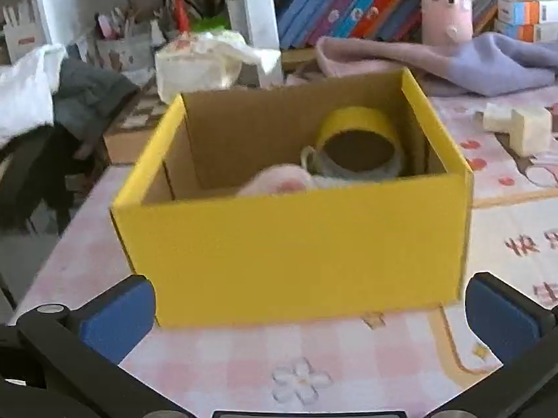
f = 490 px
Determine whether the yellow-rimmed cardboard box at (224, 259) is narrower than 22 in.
yes

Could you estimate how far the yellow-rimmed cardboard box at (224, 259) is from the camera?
12.7 in

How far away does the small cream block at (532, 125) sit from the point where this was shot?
20.3 in

